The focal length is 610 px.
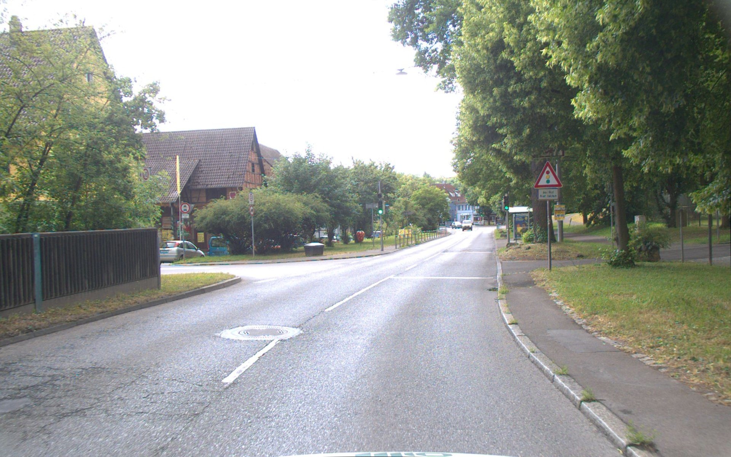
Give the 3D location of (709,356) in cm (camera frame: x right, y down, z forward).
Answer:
(346, 129, 630)

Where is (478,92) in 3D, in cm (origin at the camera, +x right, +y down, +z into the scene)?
(268, -318, 1548)

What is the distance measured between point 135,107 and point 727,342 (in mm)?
14351

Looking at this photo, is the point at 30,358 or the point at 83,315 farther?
the point at 83,315

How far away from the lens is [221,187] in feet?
184

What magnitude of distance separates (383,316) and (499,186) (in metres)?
32.2

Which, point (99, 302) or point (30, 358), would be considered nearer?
point (30, 358)

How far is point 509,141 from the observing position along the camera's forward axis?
48.3ft

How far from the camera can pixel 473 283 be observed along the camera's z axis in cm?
1757

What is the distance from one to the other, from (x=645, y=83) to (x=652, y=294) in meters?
4.89

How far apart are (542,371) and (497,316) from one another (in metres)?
4.27

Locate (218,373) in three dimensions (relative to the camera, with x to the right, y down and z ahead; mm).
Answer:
(-1579, 1467, 6353)

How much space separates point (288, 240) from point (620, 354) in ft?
113

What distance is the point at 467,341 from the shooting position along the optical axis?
8.58m

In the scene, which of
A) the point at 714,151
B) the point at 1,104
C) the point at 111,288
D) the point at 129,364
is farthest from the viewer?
the point at 1,104

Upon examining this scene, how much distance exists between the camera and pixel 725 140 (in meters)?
9.39

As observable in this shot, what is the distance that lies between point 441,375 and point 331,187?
1565 inches

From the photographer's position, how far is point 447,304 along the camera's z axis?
12830 mm

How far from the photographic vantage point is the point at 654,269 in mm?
16285

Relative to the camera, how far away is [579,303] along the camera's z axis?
425 inches

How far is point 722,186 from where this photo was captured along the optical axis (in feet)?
31.7

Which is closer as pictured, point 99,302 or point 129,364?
point 129,364

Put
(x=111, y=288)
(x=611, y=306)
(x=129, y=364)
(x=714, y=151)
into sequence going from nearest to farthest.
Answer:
(x=129, y=364)
(x=714, y=151)
(x=611, y=306)
(x=111, y=288)
